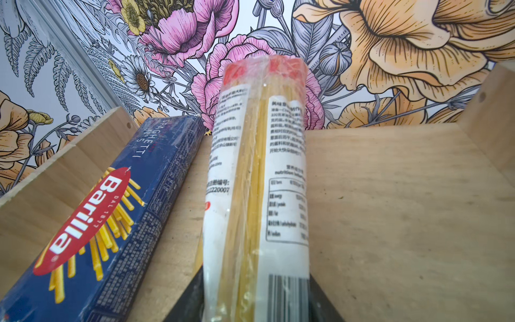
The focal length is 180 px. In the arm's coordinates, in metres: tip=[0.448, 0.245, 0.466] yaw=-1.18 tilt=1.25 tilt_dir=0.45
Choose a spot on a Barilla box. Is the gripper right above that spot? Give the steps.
Barilla box: pixel (79, 283)
Where the gripper would land: (259, 289)
Gap right in the image ≈ -0.099 m
Gap up in the image ≈ 0.000 m
Image right, in the arm's axes = (cos(yaw), sin(yaw)) = (cos(-1.18), sin(-1.18)) = (0.381, -0.925)
Image up, in the arm's axes = (-sin(yaw), cos(yaw)) = (0.925, 0.381)
Move = gap right × image right + gap up × image up = -0.099 × (0.381, -0.925) + 0.000 × (0.925, 0.381) = (-0.038, 0.092) m
Goal = tip + move = (0.448, 0.245) + (-0.038, 0.092) = (0.410, 0.337) m
Length of the move = √((-0.038)² + 0.092²) = 0.100 m
Lined up (within 0.02 m)? 0.100 ≥ 0.02, so no
